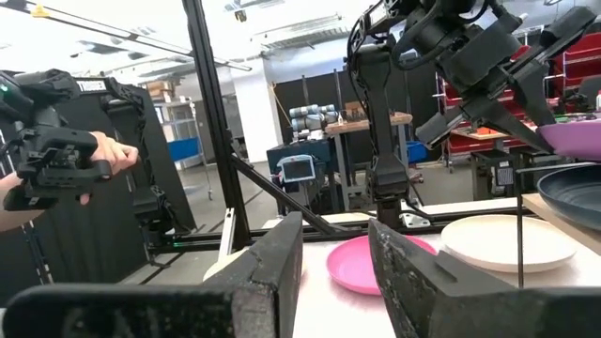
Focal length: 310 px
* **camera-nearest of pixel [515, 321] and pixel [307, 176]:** pixel [515, 321]
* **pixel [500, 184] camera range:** 2.48 m
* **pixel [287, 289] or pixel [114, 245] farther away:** pixel [114, 245]
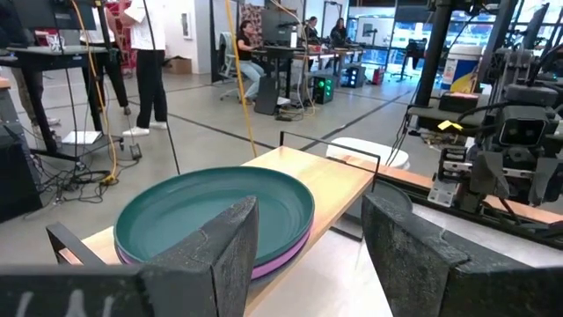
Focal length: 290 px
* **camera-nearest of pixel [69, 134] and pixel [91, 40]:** pixel [91, 40]
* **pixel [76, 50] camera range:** 2.21 m
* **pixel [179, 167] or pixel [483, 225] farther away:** pixel [179, 167]
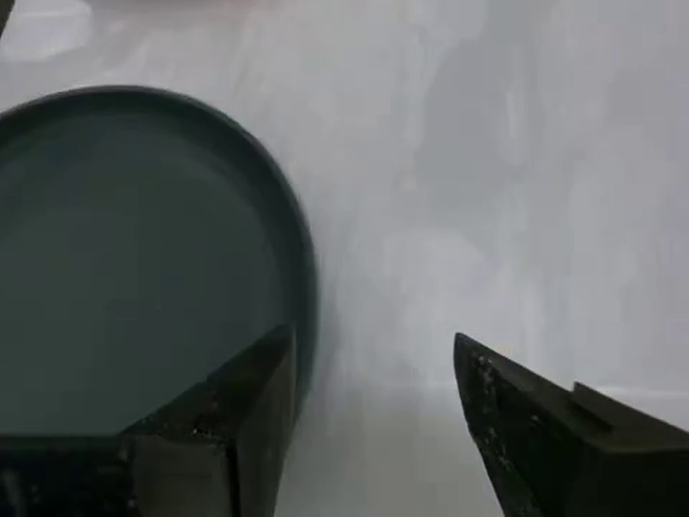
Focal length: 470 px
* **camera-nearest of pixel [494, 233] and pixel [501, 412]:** pixel [501, 412]
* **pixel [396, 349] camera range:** 0.17 m
